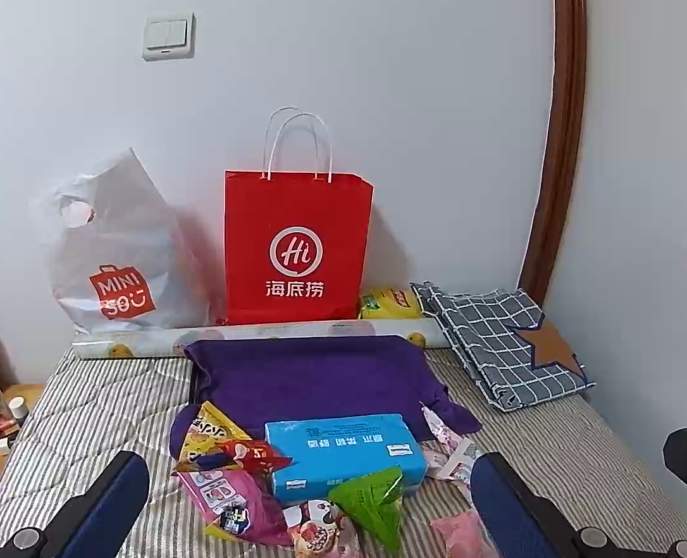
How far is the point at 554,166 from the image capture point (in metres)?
0.761

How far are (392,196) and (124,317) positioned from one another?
53.0 cm

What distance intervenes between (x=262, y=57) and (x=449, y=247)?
0.531 metres

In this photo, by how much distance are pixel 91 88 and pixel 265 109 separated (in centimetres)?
31.7

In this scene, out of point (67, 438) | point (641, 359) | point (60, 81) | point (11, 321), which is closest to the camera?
point (67, 438)

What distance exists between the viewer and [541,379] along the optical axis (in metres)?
0.584

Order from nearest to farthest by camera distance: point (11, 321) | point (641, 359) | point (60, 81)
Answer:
1. point (60, 81)
2. point (641, 359)
3. point (11, 321)

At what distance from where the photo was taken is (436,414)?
0.454 meters

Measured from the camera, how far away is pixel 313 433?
0.371 m

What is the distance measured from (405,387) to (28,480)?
52.5 cm

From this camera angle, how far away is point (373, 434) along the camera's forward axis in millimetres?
380

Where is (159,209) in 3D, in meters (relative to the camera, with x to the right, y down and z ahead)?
(-0.271, -0.112, 0.532)

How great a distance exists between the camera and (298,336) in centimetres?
60.4

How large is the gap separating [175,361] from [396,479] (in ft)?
1.333

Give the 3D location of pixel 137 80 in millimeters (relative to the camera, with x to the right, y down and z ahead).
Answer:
(-336, -360, 540)

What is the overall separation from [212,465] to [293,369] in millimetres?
247

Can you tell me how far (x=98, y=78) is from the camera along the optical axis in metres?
0.514

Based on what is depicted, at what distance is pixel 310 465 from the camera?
0.331 metres

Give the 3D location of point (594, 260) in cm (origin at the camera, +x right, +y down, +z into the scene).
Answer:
(53.2, -6.1, 70.6)

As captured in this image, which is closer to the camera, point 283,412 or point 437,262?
point 283,412

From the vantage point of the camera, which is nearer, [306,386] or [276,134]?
[306,386]

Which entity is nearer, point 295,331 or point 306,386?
point 306,386

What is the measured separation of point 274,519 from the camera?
284mm
